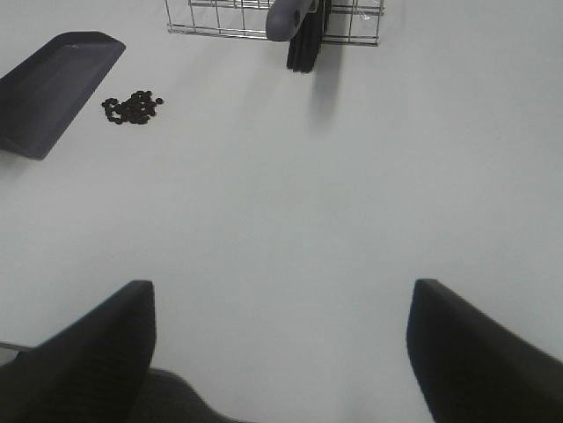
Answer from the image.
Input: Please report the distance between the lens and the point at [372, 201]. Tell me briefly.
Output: Close to 0.434 m.
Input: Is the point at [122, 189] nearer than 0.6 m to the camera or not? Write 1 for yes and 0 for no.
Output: 1
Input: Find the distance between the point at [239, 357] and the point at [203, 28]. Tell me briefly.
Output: Approximately 0.477 m.
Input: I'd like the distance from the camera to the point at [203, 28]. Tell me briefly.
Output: Depth: 0.640 m.
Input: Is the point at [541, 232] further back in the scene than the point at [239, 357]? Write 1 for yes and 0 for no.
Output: 1
